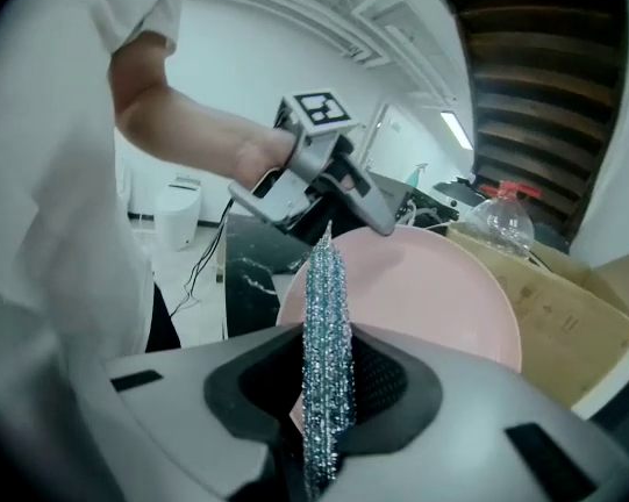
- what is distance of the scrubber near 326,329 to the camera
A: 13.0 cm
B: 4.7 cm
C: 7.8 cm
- C
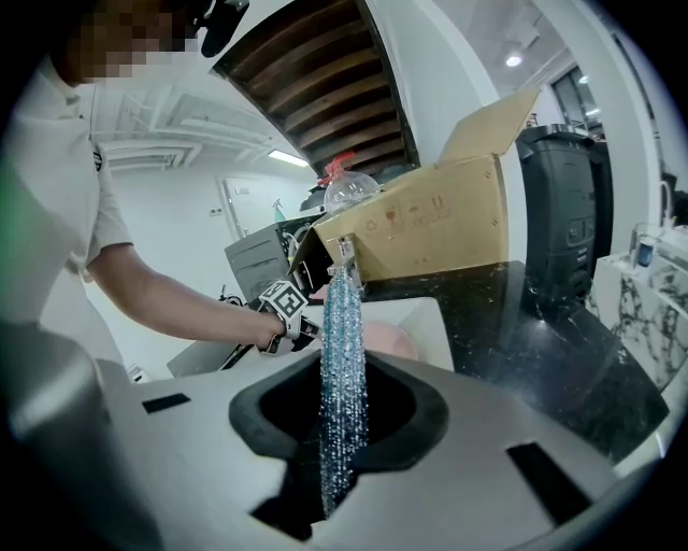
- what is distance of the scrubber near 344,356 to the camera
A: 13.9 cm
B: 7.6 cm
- B
